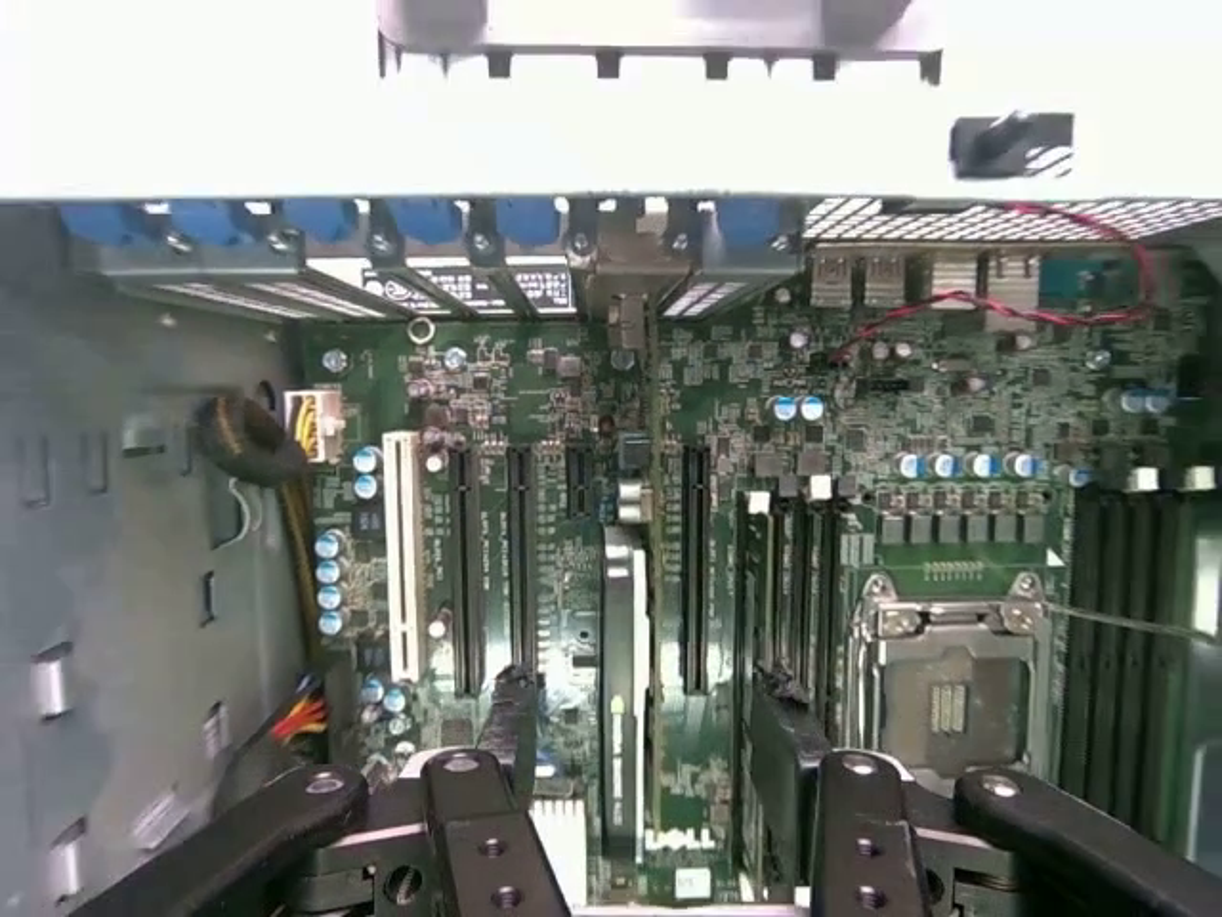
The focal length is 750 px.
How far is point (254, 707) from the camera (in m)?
0.236
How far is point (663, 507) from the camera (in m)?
0.268
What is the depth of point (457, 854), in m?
0.081
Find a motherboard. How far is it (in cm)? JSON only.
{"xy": [715, 505], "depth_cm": 26.9}
